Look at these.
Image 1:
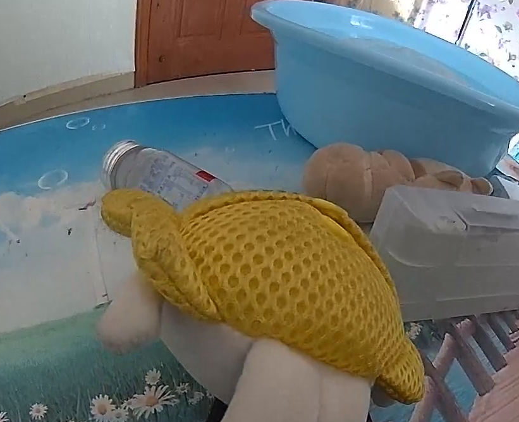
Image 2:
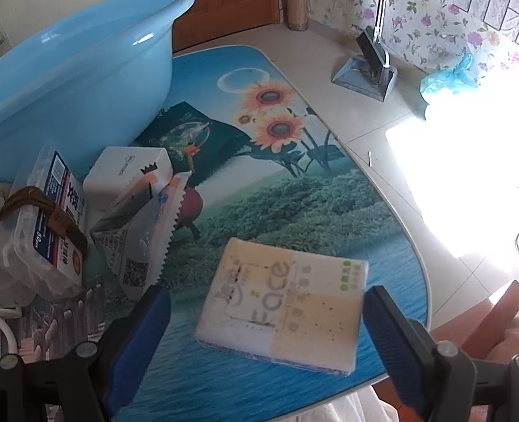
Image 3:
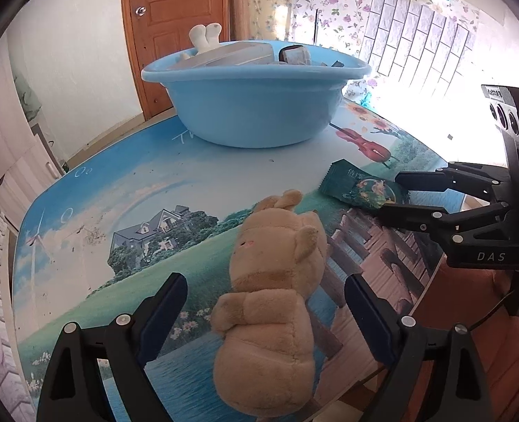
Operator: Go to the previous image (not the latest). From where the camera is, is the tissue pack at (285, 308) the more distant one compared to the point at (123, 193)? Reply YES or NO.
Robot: NO
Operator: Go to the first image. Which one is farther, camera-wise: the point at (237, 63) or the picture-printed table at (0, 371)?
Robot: point at (237, 63)
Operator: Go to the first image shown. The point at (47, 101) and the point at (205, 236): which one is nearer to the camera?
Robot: point at (205, 236)
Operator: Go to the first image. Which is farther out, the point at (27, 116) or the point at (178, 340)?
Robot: point at (27, 116)
